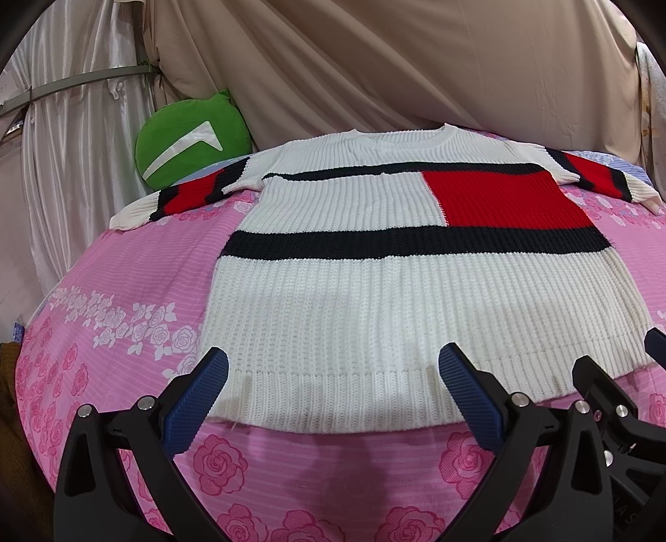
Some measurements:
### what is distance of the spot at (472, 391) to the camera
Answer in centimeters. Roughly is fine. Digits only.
8

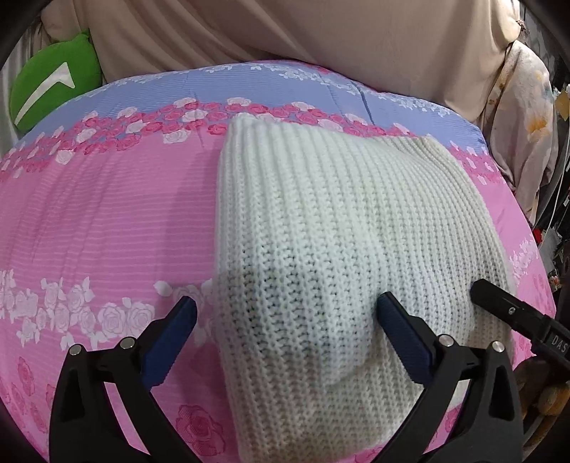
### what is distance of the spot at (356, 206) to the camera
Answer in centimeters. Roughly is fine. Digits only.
13

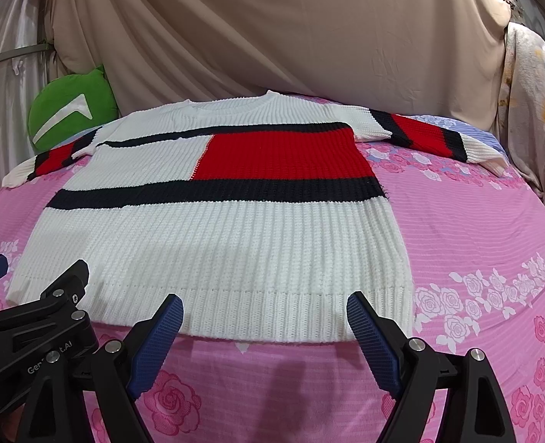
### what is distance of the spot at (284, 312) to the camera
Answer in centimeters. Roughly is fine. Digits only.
13

